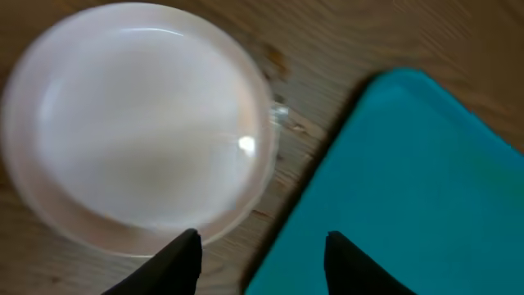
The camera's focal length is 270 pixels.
1. Which side of the fingers is the plates @ (139, 123) on, and how far over?
A. right 4.0 inches
B. left 4.0 inches
B
2. Give the depth of the plates @ (139, 123) relative to the camera.
A. 27.8 inches
B. 4.8 inches
C. 8.6 inches
D. 15.5 inches
C
